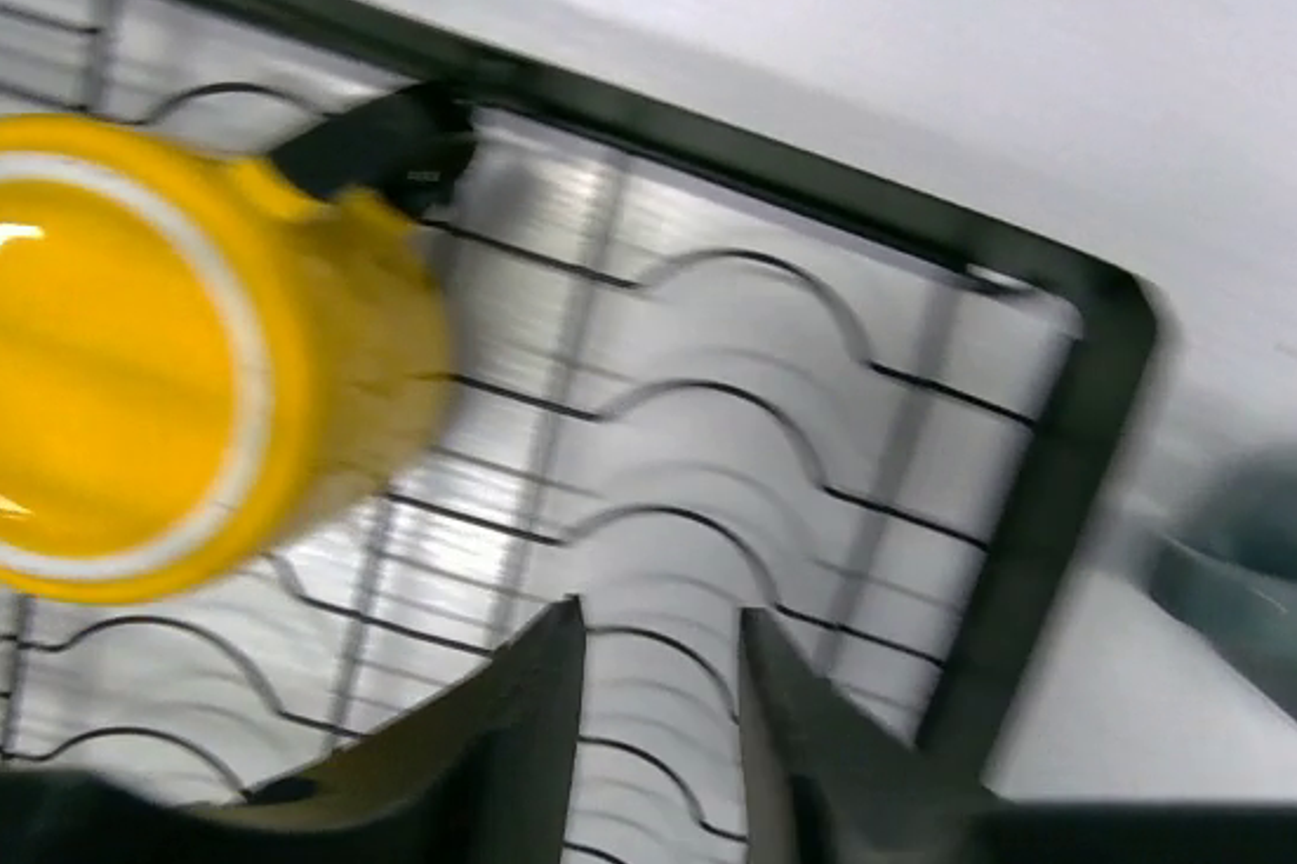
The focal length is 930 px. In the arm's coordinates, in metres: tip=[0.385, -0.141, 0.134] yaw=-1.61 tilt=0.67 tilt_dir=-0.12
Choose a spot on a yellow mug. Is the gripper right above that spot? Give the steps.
Yellow mug: pixel (111, 377)
Spot straight below the gripper: (651, 486)
Offset right in the picture ≈ -0.092 m
Offset up in the picture ≈ 0.038 m
Picture right, in the arm's axes = (cos(yaw), sin(yaw)) = (cos(-1.61), sin(-1.61)) = (-0.039, -0.999)
Picture up, in the arm's axes = (-sin(yaw), cos(yaw)) = (0.999, -0.039)
Move = offset right × picture right + offset up × picture up = -0.092 × (-0.039, -0.999) + 0.038 × (0.999, -0.039) = (0.042, 0.090) m
Target = tip + move = (0.385, -0.141) + (0.042, 0.090) = (0.427, -0.051) m
Length of the move = √(0.042² + 0.090²) = 0.099 m
Lined up (within 0.02 m)? 0.099 ≥ 0.02, so no
